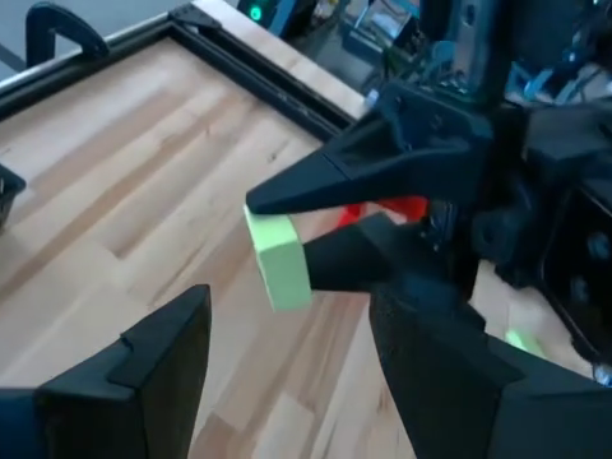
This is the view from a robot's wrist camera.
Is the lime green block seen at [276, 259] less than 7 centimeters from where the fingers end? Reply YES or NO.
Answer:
YES.
